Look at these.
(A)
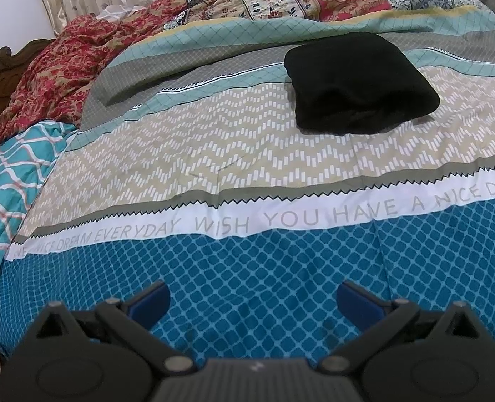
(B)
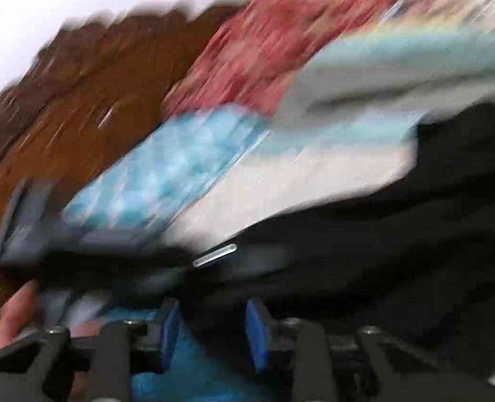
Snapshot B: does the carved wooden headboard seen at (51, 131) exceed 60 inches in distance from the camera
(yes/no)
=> No.
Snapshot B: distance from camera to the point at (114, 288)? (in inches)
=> 7.1 inches.
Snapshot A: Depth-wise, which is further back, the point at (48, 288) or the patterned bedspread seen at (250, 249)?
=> The point at (48, 288).
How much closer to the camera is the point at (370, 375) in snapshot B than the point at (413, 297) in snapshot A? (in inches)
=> 4.0 inches.
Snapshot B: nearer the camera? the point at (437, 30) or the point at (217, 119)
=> The point at (437, 30).
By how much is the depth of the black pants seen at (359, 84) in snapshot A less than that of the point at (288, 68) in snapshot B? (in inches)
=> 25.4 inches.
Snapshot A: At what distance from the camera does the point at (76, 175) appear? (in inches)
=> 18.6 inches.
